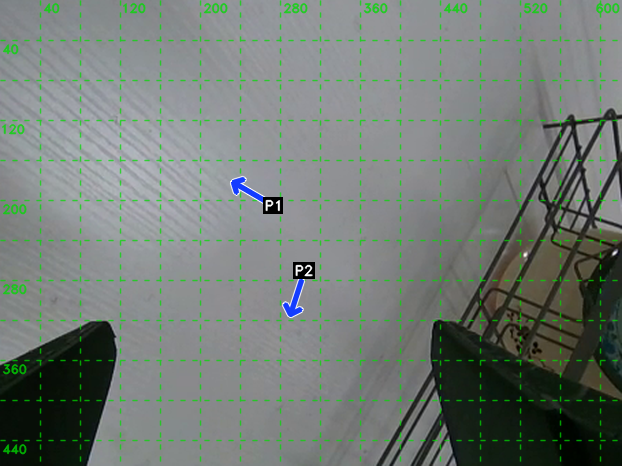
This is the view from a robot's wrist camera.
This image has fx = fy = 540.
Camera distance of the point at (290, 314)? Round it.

28 centimeters

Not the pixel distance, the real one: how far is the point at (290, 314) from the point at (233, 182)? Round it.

8 centimeters

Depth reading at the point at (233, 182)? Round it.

24 centimeters

